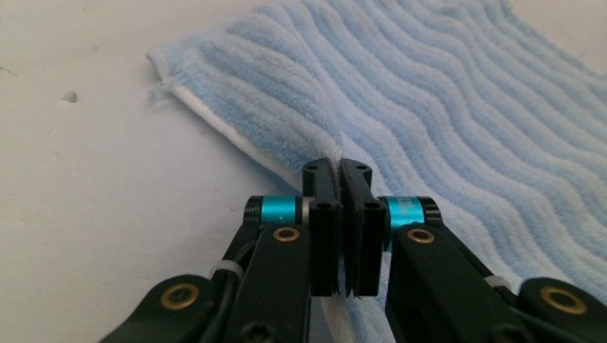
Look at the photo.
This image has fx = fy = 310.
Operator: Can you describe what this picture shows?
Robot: A black robotic gripper with bright blue parts is pinching a light blue and white striped cloth that lies on a pale surface.
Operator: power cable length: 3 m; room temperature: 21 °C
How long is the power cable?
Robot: 3 m
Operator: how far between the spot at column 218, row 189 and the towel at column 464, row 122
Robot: 13.6 centimeters.
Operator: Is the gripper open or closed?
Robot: It is closed, or very nearly so.
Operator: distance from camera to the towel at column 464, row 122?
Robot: 17.1 centimeters.
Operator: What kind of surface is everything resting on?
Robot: It is a plain white or pale surface with a few small marks.
